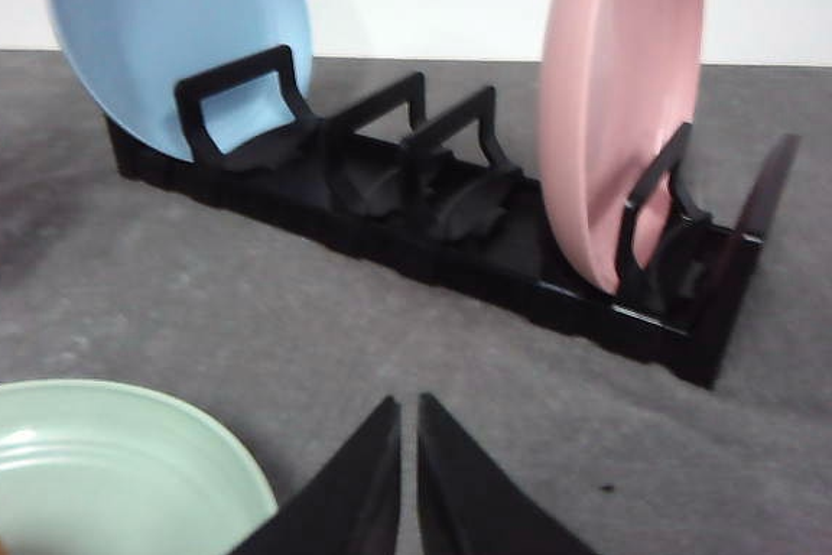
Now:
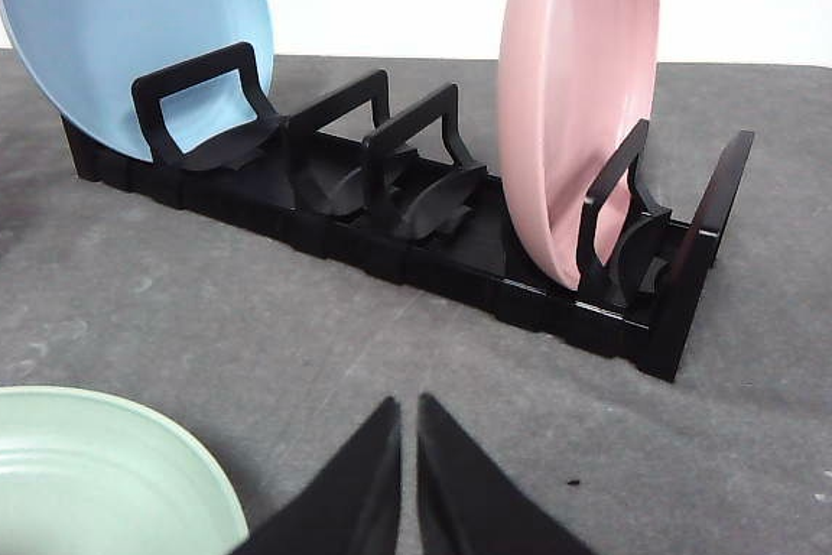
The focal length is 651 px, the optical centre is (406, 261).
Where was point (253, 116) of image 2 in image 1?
[291, 117]
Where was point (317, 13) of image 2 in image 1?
[354, 15]
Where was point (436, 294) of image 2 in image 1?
[470, 295]
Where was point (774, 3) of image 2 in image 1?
[821, 4]
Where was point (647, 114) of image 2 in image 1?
[690, 117]
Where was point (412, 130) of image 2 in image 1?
[448, 132]
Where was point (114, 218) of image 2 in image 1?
[154, 216]
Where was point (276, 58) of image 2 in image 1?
[314, 60]
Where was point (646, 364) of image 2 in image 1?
[683, 370]
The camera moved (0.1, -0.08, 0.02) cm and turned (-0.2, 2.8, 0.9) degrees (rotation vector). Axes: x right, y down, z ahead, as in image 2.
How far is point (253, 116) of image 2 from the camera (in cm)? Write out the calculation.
Same point in image 1: (291, 117)
Lens distortion: small
Without the rotation = (291, 117) rotated by (0.2, -2.8, -0.9) degrees = (255, 115)
Shift in x = 255 - 253 = 2 px, too small to triangulate
Estimated depth: about 48.8 cm
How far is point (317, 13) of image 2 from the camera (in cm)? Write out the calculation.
Same point in image 1: (354, 15)
Lens distortion: small
Without the rotation = (354, 15) rotated by (0.2, -2.8, -0.9) degrees = (318, 12)
Shift in x = 318 - 317 = 1 px, too small to triangulate
Estimated depth: about 67.7 cm
